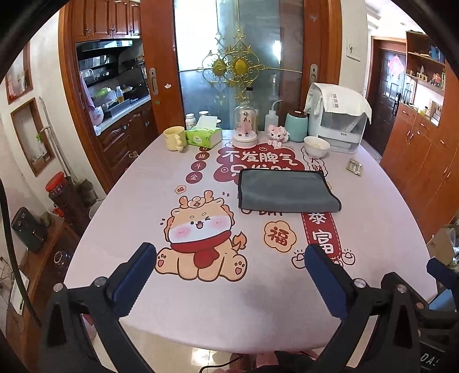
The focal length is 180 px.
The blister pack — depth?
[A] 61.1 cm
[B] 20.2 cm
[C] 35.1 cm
A
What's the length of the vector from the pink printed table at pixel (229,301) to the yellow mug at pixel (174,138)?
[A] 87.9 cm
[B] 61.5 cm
B
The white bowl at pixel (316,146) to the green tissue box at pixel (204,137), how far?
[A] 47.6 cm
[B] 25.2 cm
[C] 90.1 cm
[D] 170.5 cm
A
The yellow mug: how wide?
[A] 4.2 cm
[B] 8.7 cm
B
